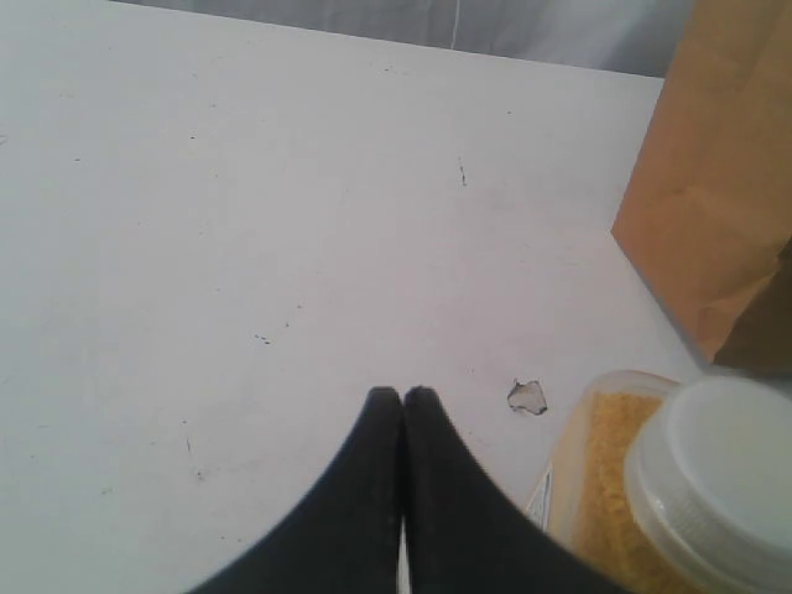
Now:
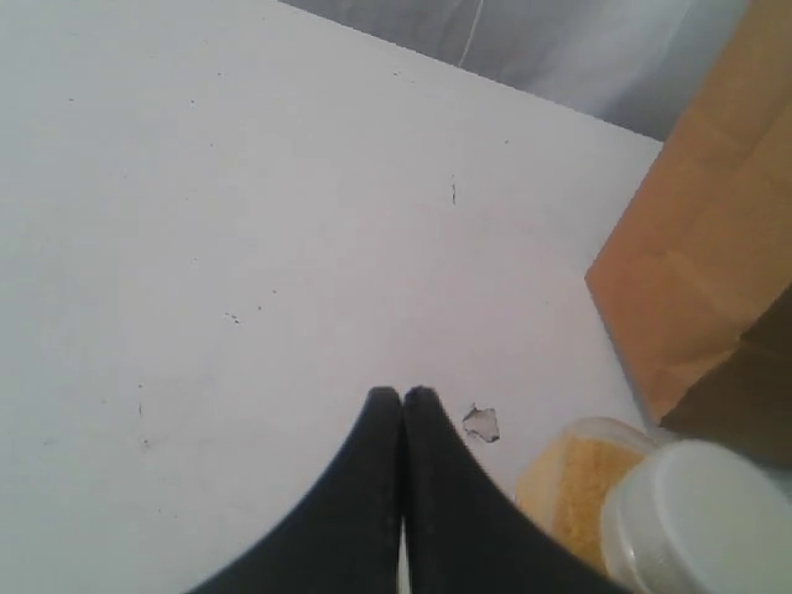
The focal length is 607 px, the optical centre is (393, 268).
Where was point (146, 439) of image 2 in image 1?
[198, 472]
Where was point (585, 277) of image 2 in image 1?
[612, 232]
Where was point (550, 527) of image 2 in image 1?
[580, 492]
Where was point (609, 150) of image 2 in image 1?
[618, 98]
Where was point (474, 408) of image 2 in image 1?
[517, 384]
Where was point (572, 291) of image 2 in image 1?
[601, 248]
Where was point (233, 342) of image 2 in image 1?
[266, 363]
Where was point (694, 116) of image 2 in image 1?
[687, 45]
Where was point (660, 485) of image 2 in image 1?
[675, 429]
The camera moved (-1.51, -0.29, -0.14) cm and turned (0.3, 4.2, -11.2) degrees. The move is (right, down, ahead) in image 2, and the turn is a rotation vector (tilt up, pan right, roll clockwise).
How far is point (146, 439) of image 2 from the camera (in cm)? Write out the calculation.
Same point in image 1: (198, 472)
Lens distortion: small
Without the rotation = (198, 472) rotated by (-0.3, -4.2, 11.2) degrees = (110, 434)
Parallax in x = 110 - 146 = -36 px
Pixels from centre = 110 - 393 = -283 px
Depth = (focal length * move right - pixels from centre * move ahead) / parallax = (607 * (-1.51) - (-283) * (-0.14)) / (-36) = (-916.57 - 39.62) / (-36) = -956.19 / (-36) = 26.6 cm
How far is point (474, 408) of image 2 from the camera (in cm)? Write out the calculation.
Same point in image 1: (517, 384)
Lens distortion: small
Without the rotation = (517, 384) rotated by (-0.3, -4.2, 11.2) degrees = (447, 403)
Parallax in x = 447 - 474 = -27 px
Pixels from centre = 447 - 393 = 54 px
Depth = (focal length * move right - pixels from centre * move ahead) / parallax = (607 * (-1.51) - 54 * (-0.14)) / (-27) = (-916.57 - (-7.56)) / (-27) = -909.01 / (-27) = 33.7 cm
